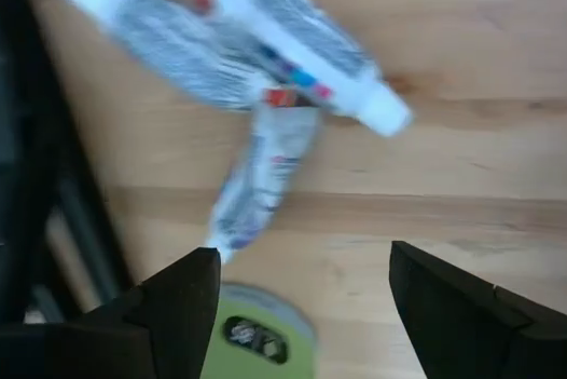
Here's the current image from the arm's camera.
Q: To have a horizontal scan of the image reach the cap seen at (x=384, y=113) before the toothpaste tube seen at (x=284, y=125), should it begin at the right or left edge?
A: Right
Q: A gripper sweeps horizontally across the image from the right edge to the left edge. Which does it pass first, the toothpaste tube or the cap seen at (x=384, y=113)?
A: The cap
